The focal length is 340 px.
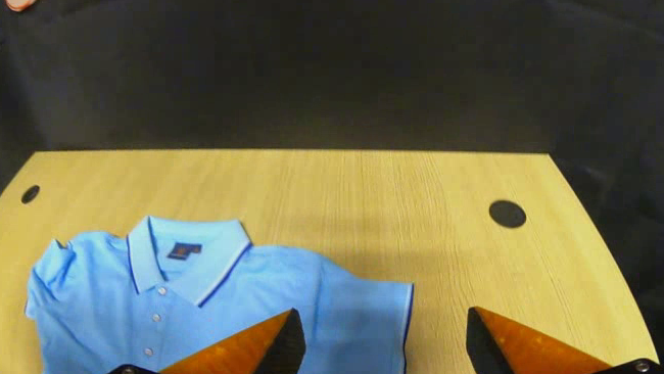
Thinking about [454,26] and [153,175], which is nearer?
[454,26]

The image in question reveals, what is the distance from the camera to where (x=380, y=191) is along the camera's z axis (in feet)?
1.332

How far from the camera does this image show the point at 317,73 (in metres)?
0.361

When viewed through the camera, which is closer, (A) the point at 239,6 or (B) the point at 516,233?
(A) the point at 239,6

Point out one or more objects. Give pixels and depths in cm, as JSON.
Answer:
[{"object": "light blue polo shirt", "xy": [174, 310], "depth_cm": 29.0}, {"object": "table", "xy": [439, 207], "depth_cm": 38.0}]

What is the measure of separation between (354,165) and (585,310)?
1.177 feet

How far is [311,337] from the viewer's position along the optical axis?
26.9 centimetres

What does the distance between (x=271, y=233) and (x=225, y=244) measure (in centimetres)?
5.6

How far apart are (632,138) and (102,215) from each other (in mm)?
810

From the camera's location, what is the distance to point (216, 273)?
1.052 ft

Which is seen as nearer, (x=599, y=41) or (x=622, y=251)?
(x=599, y=41)

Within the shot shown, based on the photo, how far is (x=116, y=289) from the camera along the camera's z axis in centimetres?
29.7

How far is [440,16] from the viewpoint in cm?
28.2

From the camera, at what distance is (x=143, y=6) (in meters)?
0.286

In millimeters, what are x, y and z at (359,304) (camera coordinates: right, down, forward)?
(23, 125, 290)

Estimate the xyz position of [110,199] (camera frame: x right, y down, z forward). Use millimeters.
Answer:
(-341, 25, 417)

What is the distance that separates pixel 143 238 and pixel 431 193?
0.367 m

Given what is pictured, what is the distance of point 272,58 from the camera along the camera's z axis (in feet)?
1.140
